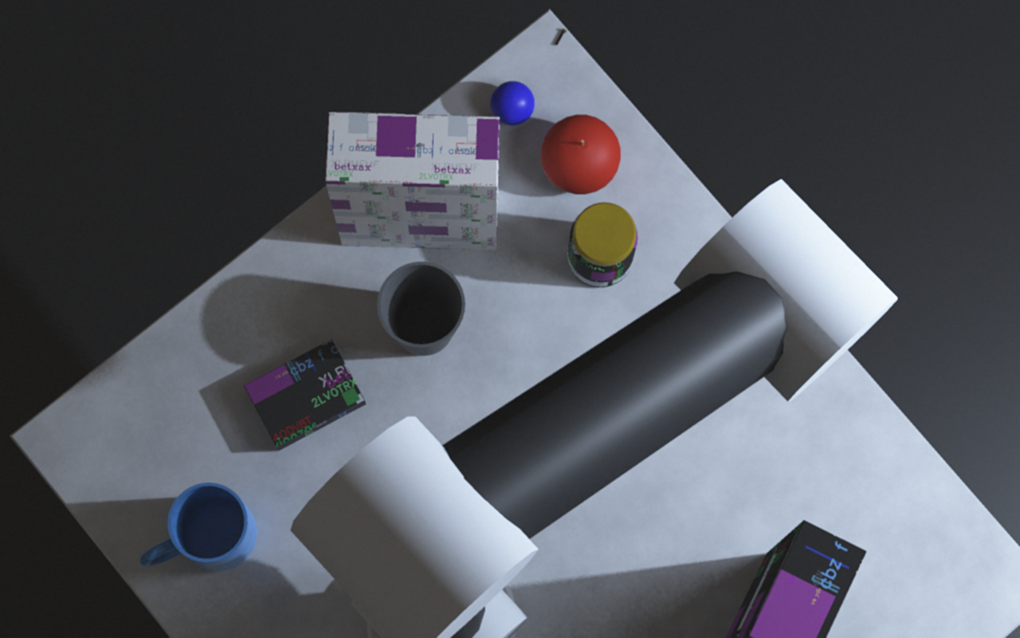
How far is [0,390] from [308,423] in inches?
36.07

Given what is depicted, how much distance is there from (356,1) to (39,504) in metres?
0.774

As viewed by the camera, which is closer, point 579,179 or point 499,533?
point 499,533

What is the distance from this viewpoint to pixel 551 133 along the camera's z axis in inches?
85.71

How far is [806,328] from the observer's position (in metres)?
1.542

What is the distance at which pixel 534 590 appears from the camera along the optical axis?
2.145 meters

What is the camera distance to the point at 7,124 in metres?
3.010

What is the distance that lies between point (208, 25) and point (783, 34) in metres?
0.759

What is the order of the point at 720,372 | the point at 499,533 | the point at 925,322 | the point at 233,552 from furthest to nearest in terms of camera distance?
the point at 925,322 → the point at 233,552 → the point at 720,372 → the point at 499,533

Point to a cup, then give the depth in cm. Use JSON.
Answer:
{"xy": [421, 307], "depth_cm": 219.5}

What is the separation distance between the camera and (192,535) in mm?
2148

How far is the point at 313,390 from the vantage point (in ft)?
7.066

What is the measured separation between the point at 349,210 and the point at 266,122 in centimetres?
96.6

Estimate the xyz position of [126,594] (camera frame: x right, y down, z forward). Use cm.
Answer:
(-48.0, 34.5, 288.7)

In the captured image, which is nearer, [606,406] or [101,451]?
[606,406]

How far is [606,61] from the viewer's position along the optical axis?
3036 mm

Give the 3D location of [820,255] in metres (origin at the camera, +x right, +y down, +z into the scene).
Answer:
(0.209, -0.043, 1.555)

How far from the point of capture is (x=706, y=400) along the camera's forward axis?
4.974 ft
